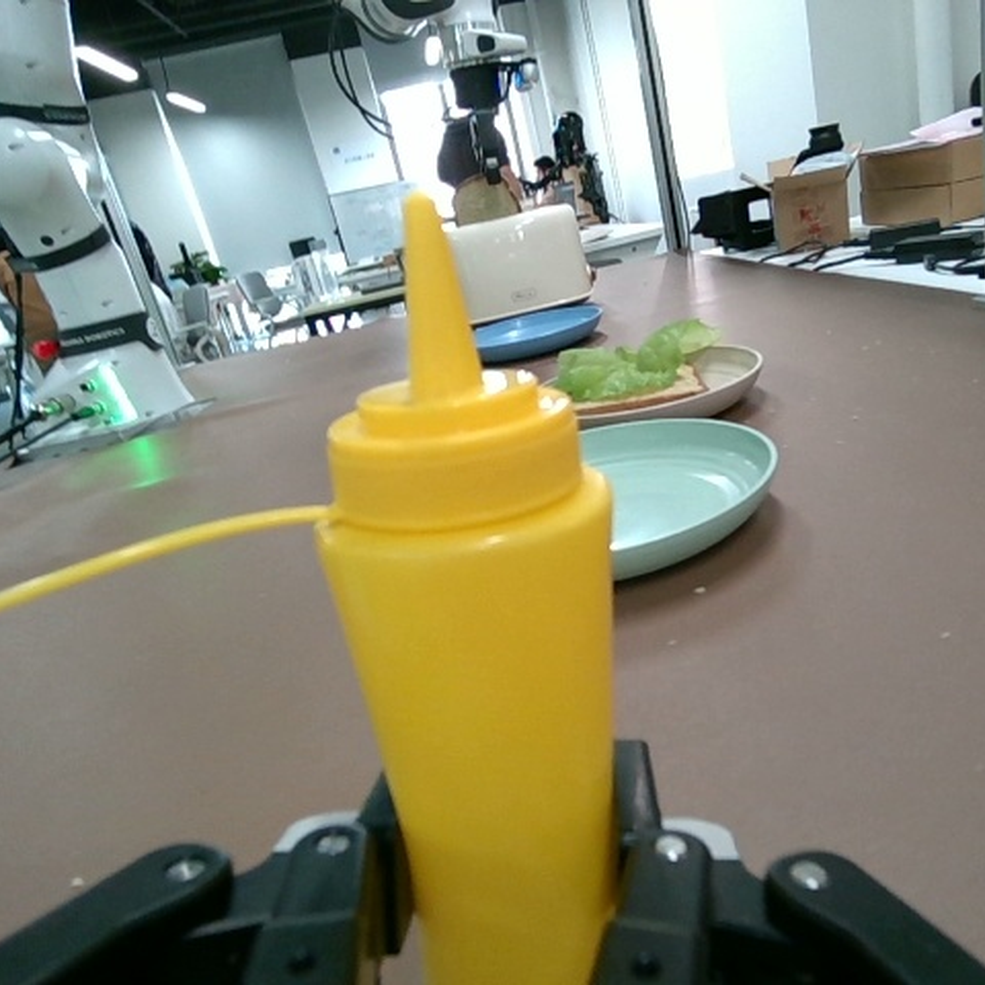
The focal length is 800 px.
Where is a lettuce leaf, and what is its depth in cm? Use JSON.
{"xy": [589, 374], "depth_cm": 64.5}
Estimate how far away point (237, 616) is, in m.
0.440
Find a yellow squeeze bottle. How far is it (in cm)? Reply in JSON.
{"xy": [462, 534], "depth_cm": 9.8}
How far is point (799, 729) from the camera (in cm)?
26.1
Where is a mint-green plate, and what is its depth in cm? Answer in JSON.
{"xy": [690, 481], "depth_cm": 46.7}
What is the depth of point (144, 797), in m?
0.301
